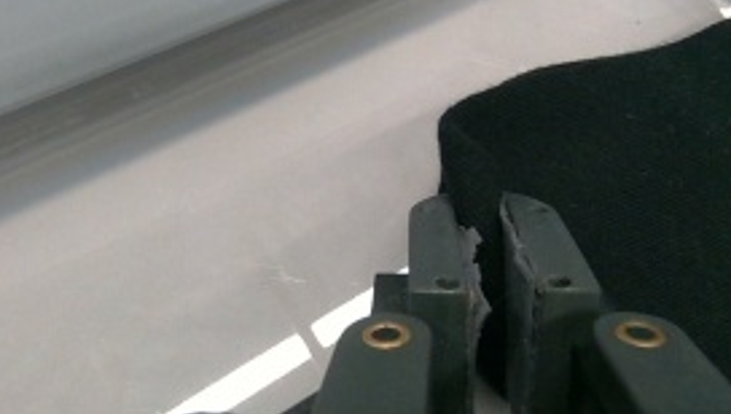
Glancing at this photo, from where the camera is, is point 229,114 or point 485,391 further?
point 229,114

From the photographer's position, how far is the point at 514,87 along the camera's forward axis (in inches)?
5.08

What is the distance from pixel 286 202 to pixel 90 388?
0.05 meters

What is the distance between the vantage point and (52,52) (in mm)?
127

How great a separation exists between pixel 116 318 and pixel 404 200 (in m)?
0.06

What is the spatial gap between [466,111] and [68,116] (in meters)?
0.09

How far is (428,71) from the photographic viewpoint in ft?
0.49

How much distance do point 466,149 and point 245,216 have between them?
0.05 meters

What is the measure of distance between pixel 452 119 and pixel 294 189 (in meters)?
0.04

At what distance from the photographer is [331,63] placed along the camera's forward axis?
0.490 ft

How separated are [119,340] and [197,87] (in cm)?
6.2

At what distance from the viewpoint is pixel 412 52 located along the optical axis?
15.2 cm

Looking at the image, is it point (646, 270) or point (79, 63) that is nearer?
point (646, 270)

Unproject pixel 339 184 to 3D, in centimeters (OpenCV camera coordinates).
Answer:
(-0.5, -0.5, 13.3)

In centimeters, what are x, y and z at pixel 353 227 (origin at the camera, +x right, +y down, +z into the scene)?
(-0.2, 0.4, 12.8)

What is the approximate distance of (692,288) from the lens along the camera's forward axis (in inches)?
4.29

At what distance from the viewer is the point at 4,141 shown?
0.13 meters

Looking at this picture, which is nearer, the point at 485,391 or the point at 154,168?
the point at 485,391

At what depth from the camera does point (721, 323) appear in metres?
0.11

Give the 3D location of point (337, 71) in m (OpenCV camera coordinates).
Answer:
(-0.007, -0.034, 0.148)

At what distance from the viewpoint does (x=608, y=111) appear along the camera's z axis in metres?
0.13
